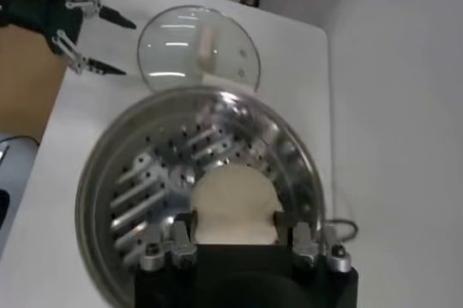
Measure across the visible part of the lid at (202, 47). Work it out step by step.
Physical size ≈ 27.1 cm
Edge pixels: (138, 49), (254, 46)
Size in pixels = √((254 − 138)² + (49 − 46)²) = 116 px
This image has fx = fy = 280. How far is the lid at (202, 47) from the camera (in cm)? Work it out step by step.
Depth = focal length × physical size ÷ size in pixels = 280 × 27.1 ÷ 116 = 65.4 cm
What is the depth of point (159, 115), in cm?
38.0
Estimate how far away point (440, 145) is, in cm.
40.1
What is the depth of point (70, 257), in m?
0.460
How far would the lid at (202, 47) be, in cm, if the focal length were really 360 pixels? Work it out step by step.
Depth = focal length × physical size ÷ size in pixels = 360 × 27.1 ÷ 116 = 84.1 cm
